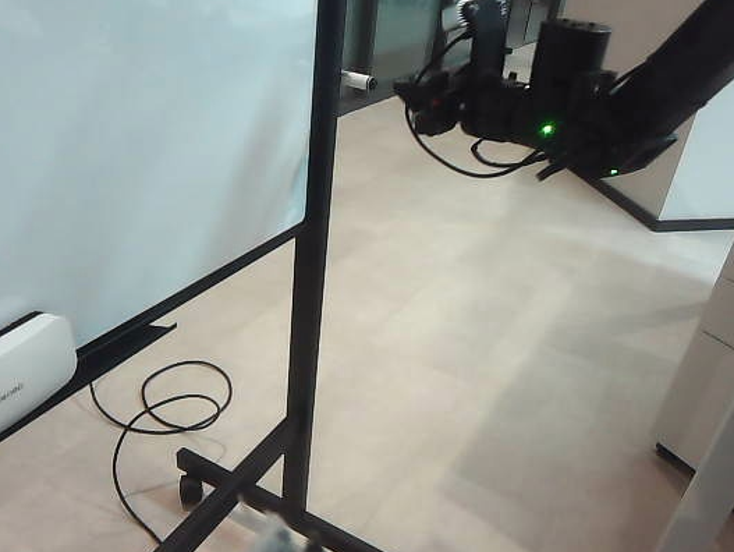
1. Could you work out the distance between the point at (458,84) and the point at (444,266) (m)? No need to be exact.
Around 1.6 m
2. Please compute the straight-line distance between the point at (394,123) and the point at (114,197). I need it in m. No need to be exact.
Around 3.3 m
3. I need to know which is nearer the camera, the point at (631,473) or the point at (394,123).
The point at (631,473)
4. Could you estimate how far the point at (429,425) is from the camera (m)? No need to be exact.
Around 1.5 m
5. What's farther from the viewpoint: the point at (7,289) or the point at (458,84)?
The point at (458,84)
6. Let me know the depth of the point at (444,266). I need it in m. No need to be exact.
Around 2.2 m
